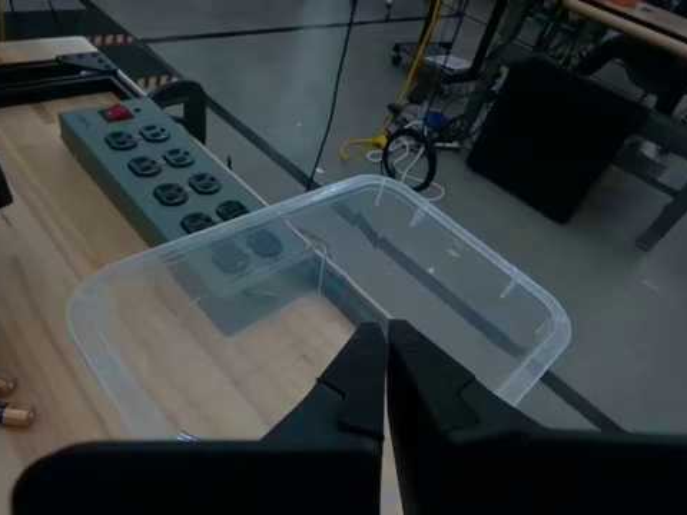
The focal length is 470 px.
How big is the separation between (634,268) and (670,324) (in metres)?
0.317

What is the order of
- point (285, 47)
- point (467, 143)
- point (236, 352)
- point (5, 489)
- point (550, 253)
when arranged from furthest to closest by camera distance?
point (285, 47)
point (467, 143)
point (550, 253)
point (236, 352)
point (5, 489)

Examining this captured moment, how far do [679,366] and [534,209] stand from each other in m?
0.899

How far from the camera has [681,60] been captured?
2192 mm

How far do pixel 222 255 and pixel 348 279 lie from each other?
0.158 meters

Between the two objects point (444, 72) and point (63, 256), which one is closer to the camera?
point (63, 256)

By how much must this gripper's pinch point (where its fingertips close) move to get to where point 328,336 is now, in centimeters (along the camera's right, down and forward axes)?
(-2.2, 5.5, 32.3)

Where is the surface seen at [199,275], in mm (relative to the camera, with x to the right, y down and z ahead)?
(-89, 11, 284)

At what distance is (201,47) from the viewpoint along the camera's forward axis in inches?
109.64

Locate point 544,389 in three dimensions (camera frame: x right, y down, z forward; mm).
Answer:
(653, 431, 1527)

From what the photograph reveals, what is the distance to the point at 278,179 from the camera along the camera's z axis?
1996mm

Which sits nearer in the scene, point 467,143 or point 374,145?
point 374,145

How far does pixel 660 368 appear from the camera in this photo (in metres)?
1.713

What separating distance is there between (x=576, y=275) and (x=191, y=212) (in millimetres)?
1927

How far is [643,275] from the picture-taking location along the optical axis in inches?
83.17

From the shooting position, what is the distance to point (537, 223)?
87.12 inches

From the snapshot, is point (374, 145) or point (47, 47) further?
point (374, 145)

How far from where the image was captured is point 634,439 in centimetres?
3.6

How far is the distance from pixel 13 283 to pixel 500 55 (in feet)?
8.439

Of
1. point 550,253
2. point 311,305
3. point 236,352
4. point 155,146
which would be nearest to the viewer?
point 236,352

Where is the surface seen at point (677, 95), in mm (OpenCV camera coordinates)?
(1560, -760, 2205)

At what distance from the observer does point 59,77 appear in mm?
608

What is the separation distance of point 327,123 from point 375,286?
2162 millimetres

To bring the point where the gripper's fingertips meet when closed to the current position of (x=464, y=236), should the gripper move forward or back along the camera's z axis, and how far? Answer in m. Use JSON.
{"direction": "forward", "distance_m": 0.230}

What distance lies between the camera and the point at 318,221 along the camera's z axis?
0.345 metres

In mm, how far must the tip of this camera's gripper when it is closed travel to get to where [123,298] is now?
180

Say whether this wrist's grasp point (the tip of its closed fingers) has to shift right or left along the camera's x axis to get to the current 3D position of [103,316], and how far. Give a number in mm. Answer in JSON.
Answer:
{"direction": "left", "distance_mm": 125}
